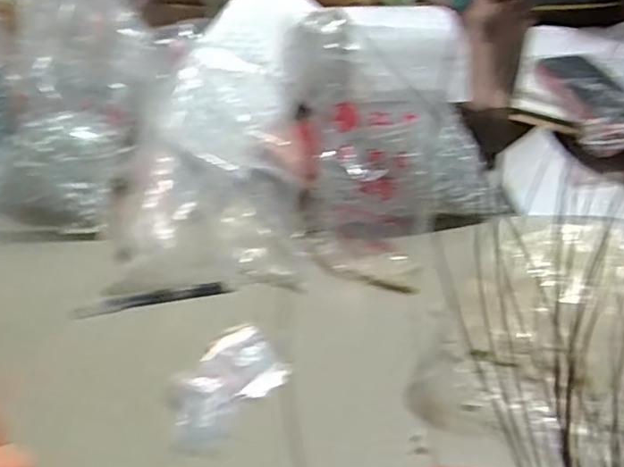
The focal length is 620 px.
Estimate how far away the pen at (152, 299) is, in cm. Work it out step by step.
Edge pixels: (71, 312), (227, 285)
Actual span across the view ≈ 14.2 cm
Span in the image = √((227 - 71)² + (312 - 285)²) = 158 px
Distance = focal length × actual span / span in the image = 620 × 14.2 / 158 = 55.7 cm
